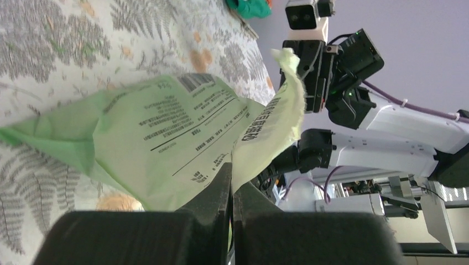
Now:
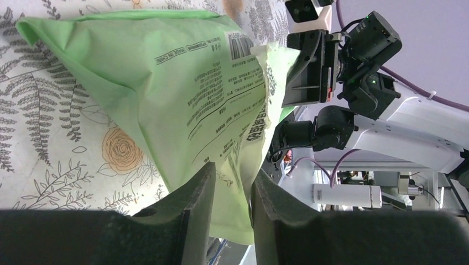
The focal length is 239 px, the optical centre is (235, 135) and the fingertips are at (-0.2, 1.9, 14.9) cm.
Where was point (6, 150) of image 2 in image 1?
[18, 238]
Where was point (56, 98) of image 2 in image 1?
[54, 186]
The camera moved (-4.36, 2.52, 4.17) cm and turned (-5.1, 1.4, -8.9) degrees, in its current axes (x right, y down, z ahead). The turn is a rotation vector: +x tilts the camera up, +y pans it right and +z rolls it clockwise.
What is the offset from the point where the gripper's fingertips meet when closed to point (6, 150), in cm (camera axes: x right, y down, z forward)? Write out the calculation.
In image 1: (18, 238)
Lens distortion: small
Without the rotation = (18, 238) rotated by (5.1, -1.4, 8.9) degrees = (2, 181)
Shift in y = 181 - 150 = 31 px
Pixels from centre = 181 - 135 = 46 px
Depth = (focal length · move down - pixels from centre · move ahead) / shift = (239 · 2.52 - 46 · 4.17) / 31 = (602.28 - 191.82) / 31 = 410.46 / 31 = 13.2 cm
Right of the camera ≈ -12.9 cm
Down from the camera ≈ 0.9 cm
From the fingertips = (right, down, depth) - fingertips = (-12.9, 0.9, 13.2) - (-0.2, 1.9, 14.9) = (-12.7, -1.0, -1.7) cm
Would the fingertips close on that exact spot? no
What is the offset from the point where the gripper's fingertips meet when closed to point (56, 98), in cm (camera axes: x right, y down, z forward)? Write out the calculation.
In image 1: (54, 186)
Lens distortion: small
Without the rotation = (54, 186) rotated by (5.1, -1.4, 8.9) degrees = (42, 136)
Shift in y = 136 - 98 = 38 px
Pixels from centre = 136 - 135 = 1 px
Depth = (focal length · move down - pixels from centre · move ahead) / shift = (239 · 2.52 - 1 · 4.17) / 38 = (602.28 - 4.17) / 38 = 598.11 / 38 = 15.7 cm
Right of the camera ≈ -12.0 cm
Down from the camera ≈ -2.4 cm
From the fingertips = (right, down, depth) - fingertips = (-12.0, -2.4, 15.7) - (-0.2, 1.9, 14.9) = (-11.8, -4.3, 0.8) cm
Would the fingertips close on that exact spot? no
